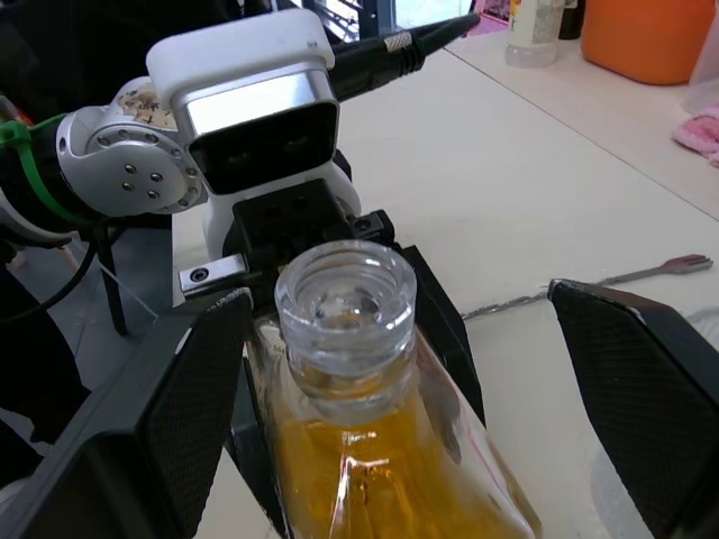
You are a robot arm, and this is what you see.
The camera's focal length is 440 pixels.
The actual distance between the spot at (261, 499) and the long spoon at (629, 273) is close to 10.5 inches.
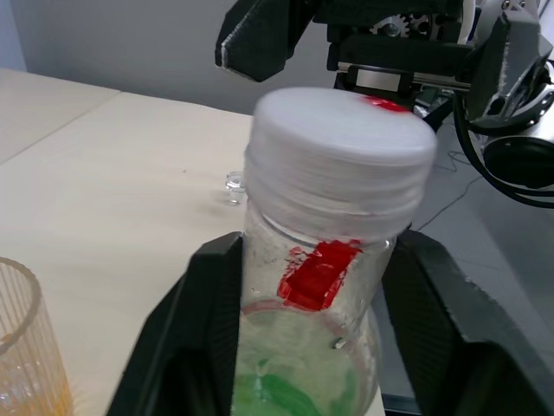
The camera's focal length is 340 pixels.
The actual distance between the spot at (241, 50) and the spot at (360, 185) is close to 2.2 inches.
